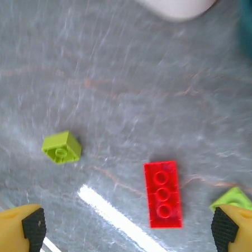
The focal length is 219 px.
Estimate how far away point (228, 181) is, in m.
0.22
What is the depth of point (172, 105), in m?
0.24
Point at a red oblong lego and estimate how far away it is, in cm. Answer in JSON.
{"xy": [162, 193], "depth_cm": 21.5}
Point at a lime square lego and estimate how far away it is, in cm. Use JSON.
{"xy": [62, 147], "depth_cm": 24.4}
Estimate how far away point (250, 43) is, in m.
0.19
